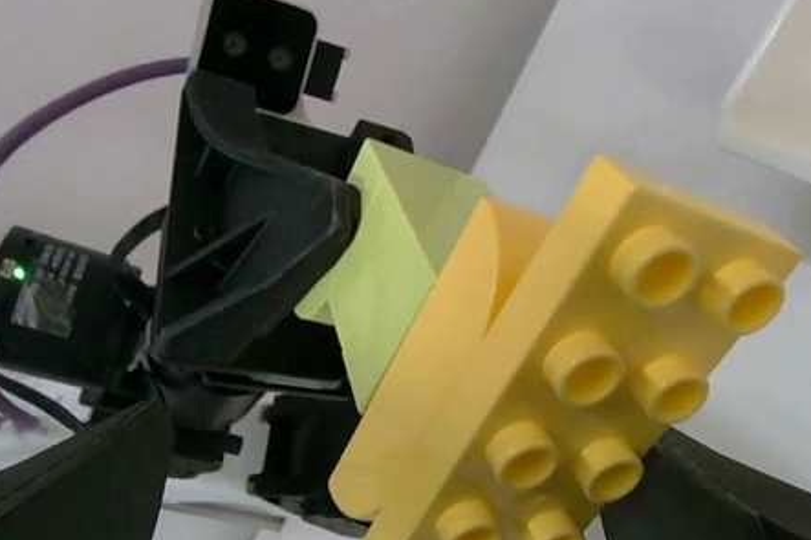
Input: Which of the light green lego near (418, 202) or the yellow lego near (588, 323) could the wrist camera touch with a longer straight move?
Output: The light green lego
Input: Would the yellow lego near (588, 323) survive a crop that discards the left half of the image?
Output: Yes
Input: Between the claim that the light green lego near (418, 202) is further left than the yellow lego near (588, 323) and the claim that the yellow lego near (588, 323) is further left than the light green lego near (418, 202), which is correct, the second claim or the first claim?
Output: The first claim
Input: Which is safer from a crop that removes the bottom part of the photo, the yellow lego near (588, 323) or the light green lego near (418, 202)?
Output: The light green lego
